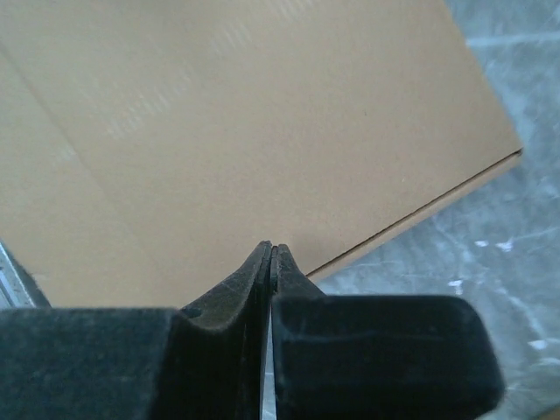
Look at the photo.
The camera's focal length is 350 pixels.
| side offset from the gripper to the cardboard near (245, 114) | Left by 1.6 cm |
| end effector approach offset of the cardboard near (245, 114) | 5.4 cm |
